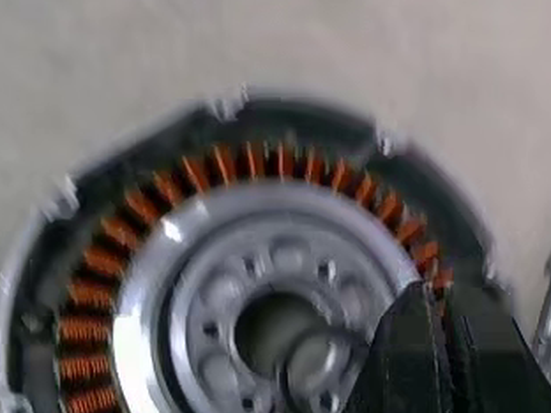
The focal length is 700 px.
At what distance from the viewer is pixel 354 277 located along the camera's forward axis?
0.416 ft

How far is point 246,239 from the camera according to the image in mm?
123

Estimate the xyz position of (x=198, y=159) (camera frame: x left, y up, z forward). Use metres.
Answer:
(0.013, 0.008, 0.126)

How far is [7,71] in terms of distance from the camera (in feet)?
0.47

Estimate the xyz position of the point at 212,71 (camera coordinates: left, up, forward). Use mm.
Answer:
(13, 30, 160)

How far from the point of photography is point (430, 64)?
182 millimetres

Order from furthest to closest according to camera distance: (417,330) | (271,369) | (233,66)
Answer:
(233,66), (271,369), (417,330)

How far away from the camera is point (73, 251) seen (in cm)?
11.6

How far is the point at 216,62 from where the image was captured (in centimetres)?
16.1

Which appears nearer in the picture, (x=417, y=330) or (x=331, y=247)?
(x=417, y=330)

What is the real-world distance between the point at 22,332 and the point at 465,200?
82mm

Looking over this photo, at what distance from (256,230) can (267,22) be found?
0.217 feet

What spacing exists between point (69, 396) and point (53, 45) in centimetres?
7.5

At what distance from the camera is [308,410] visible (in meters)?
0.12

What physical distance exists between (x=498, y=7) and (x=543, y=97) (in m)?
0.03

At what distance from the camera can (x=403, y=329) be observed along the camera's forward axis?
0.265 ft

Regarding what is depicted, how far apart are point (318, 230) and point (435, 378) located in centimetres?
5.7

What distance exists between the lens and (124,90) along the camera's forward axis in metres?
0.15

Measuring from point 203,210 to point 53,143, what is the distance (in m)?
0.04

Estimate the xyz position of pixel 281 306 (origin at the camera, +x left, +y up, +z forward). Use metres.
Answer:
(-0.002, -0.017, 0.124)

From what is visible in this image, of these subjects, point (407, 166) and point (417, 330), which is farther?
point (407, 166)

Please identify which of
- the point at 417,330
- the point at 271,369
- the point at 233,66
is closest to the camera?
the point at 417,330

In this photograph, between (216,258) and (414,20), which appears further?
(414,20)
